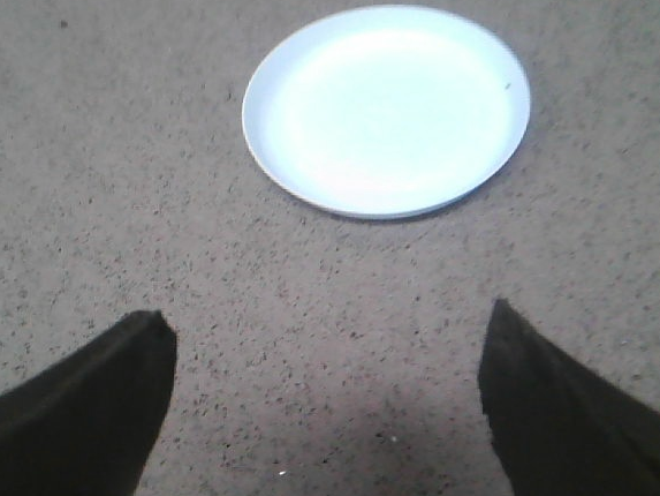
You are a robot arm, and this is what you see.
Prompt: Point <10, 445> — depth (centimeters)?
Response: Roughly 7.0 centimeters.

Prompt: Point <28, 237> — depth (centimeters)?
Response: Roughly 35.8 centimeters.

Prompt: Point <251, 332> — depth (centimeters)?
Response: Roughly 30.8 centimeters.

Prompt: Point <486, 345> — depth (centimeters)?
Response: Roughly 11.2 centimeters.

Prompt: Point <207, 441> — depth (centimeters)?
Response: Roughly 28.3 centimeters.

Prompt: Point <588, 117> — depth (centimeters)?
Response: Roughly 35.4 centimeters.

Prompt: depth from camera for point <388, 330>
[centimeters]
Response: 29.9 centimeters.

